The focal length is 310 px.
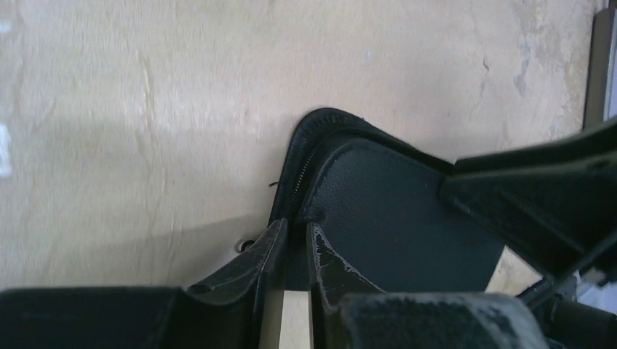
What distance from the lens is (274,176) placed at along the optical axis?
0.554 ft

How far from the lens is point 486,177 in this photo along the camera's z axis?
0.619 feet

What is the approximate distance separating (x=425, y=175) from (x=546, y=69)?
285mm

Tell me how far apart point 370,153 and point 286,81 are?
0.065 meters

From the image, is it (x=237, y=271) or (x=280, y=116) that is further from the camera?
(x=280, y=116)

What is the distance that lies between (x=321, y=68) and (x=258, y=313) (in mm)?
146

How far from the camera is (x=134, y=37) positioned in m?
0.126

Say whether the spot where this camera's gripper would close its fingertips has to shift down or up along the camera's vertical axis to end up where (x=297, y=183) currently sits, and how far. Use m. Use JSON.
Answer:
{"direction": "up", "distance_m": 0.021}

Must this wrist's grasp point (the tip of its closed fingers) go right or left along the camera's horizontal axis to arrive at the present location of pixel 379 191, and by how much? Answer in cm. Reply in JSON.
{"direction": "right", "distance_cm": 4.9}

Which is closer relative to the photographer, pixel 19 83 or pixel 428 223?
pixel 19 83

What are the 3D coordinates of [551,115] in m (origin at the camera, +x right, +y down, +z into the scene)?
(0.303, -0.079, 0.393)

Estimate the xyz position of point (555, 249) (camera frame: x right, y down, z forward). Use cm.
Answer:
(13.6, 4.1, 17.3)

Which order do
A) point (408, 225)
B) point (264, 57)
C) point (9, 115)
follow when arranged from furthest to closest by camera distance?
point (408, 225), point (264, 57), point (9, 115)

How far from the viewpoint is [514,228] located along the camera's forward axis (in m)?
0.185

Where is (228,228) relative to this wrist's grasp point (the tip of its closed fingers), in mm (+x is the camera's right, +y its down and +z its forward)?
(-34, 1, 8)

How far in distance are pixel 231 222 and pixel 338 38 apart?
0.124m

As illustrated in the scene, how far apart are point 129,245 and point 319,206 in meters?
0.092

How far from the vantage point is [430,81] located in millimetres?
241

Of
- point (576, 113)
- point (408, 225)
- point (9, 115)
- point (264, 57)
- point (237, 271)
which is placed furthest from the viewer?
point (576, 113)

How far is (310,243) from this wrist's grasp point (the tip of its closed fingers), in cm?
3.8

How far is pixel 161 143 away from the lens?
135mm

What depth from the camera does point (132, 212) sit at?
13.1 cm

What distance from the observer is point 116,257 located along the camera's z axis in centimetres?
12.9

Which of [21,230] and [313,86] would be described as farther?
[313,86]

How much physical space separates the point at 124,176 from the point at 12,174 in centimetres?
3.4

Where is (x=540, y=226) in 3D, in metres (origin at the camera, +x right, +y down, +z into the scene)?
(0.130, 0.028, 0.176)

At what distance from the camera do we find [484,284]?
281 millimetres
